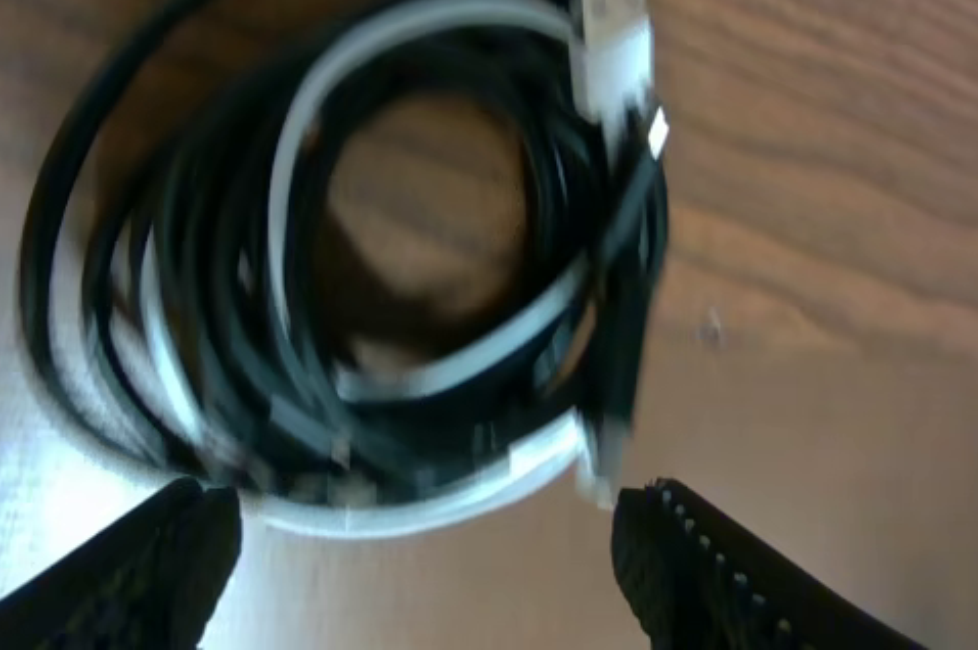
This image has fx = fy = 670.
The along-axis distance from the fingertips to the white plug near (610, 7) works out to 4.8 centimeters.
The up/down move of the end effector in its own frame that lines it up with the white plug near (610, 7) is 6.5 centimeters up.
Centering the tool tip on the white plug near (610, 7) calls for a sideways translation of 3.1 centimeters to the right.
